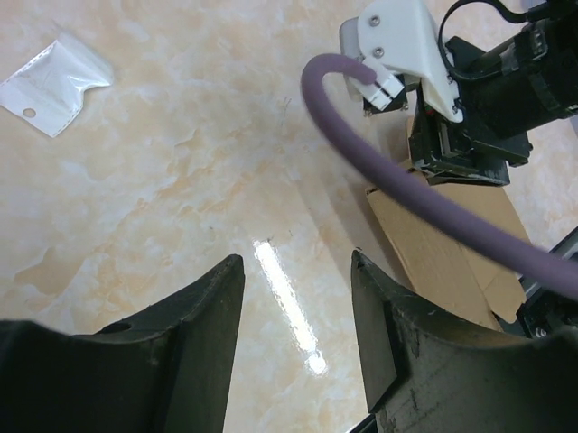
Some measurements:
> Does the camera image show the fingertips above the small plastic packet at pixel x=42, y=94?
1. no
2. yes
1.
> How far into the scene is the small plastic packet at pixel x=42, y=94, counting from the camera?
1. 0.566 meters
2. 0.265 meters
2.
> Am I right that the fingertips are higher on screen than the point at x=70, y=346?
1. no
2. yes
2.
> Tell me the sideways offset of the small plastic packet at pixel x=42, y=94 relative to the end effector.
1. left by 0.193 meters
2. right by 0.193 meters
1.
